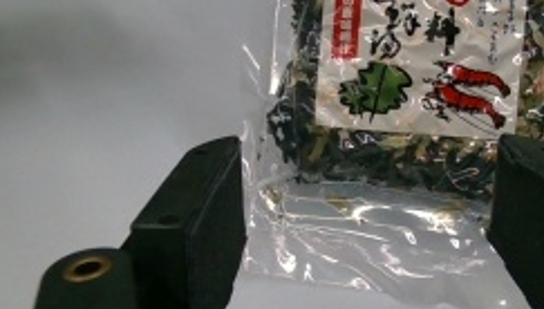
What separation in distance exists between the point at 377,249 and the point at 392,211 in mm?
23

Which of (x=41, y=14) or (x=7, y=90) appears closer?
(x=7, y=90)

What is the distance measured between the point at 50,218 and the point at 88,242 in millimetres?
30

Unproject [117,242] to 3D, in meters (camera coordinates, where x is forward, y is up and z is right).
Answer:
(0.262, -0.045, -0.078)

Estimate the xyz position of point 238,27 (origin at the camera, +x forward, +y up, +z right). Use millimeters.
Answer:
(405, 105, -27)

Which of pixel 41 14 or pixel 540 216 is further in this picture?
pixel 41 14

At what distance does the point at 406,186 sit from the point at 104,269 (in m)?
0.208

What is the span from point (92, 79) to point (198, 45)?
0.265 feet

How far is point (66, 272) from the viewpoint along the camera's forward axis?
6.8cm

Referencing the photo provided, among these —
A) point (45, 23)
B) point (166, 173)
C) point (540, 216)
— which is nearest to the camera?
point (540, 216)

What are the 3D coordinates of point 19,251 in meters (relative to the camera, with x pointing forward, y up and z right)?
(0.262, -0.049, -0.126)

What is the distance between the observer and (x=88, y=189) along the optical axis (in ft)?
0.950

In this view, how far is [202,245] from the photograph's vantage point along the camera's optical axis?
0.074 metres

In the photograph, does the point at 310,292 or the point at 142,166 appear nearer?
the point at 310,292

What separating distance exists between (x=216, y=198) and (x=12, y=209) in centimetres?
24.3

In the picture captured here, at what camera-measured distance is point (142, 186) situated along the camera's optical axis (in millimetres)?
288

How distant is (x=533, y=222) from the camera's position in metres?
0.080

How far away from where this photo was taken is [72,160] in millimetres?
307

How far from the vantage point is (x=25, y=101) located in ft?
1.143

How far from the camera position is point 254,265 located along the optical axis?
246mm

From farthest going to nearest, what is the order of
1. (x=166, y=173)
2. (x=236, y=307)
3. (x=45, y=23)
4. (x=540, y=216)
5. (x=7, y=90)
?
(x=45, y=23) → (x=7, y=90) → (x=166, y=173) → (x=236, y=307) → (x=540, y=216)

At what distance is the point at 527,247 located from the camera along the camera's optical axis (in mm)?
83

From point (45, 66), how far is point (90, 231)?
167mm
